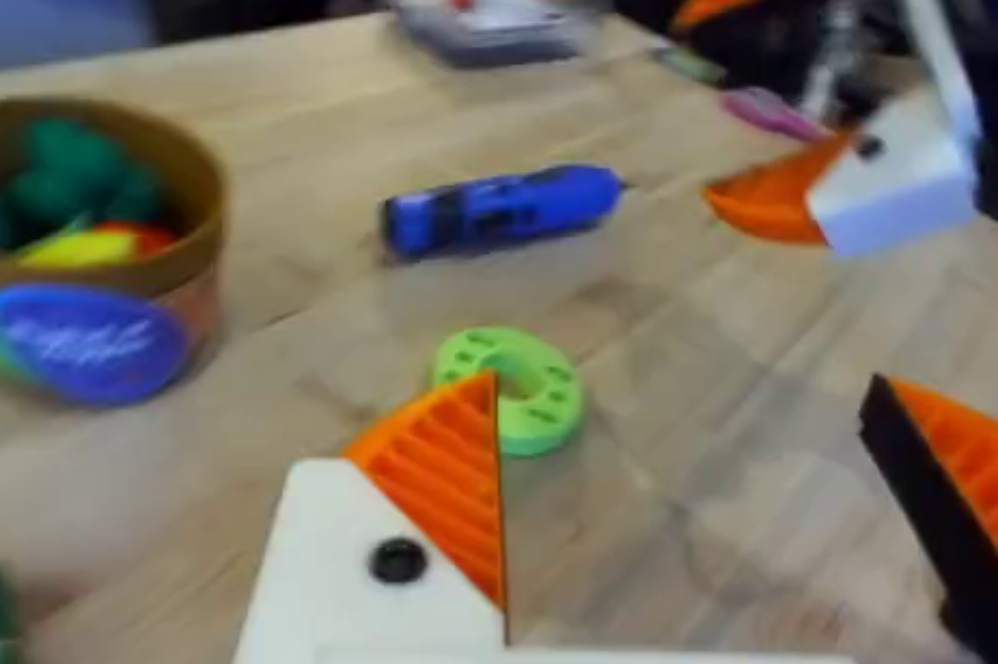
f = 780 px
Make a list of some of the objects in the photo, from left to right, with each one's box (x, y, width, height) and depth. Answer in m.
1. green ball: [9, 168, 86, 58], 0.370 m
2. yellow toy: [17, 226, 121, 43], 0.319 m
3. green ball: [26, 119, 105, 77], 0.370 m
4. green ball: [101, 166, 61, 58], 0.387 m
5. green ring: [431, 328, 153, 129], 0.456 m
6. pink object: [720, 86, 108, 56], 0.894 m

